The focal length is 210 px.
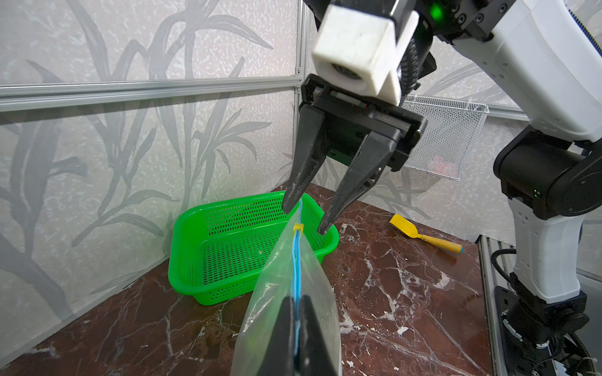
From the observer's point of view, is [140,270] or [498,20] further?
[140,270]

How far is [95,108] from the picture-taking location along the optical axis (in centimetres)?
38.9

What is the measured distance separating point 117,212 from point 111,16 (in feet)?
1.171

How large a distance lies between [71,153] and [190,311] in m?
0.360

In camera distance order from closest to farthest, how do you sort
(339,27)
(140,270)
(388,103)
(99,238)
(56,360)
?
(339,27) → (388,103) → (56,360) → (99,238) → (140,270)

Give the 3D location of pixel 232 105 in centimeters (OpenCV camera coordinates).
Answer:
(-20.6, -23.0, 64.1)

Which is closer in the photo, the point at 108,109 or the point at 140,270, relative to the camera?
the point at 108,109

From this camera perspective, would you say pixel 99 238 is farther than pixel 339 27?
Yes

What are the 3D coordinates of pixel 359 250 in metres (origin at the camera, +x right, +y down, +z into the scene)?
(0.173, 0.176, 0.617)

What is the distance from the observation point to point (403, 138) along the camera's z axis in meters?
0.167

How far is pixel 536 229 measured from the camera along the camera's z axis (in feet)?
0.989

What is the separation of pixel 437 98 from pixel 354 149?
56.8 cm

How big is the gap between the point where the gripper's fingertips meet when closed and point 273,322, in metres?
0.017

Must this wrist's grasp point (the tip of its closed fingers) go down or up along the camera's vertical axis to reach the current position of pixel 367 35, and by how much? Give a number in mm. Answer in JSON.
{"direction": "up", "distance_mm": 109}

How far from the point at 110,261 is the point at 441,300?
0.771 m

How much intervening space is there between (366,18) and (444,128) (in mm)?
651

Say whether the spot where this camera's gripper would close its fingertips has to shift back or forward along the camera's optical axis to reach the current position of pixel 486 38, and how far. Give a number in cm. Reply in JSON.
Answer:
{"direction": "forward", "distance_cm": 9.3}

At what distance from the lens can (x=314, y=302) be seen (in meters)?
0.093

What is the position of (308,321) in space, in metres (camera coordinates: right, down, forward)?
(0.003, 0.046, 0.076)

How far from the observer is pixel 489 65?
209 mm

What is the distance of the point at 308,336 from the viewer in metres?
0.070

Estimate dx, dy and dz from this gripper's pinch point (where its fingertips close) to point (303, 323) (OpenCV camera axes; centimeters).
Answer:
(0.1, -0.5, -2.0)

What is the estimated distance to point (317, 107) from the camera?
16.7cm

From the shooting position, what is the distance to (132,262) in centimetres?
51.7

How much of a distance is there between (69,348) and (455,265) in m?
0.879

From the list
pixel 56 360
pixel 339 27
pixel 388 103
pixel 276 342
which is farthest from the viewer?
pixel 56 360

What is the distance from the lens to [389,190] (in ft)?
2.668
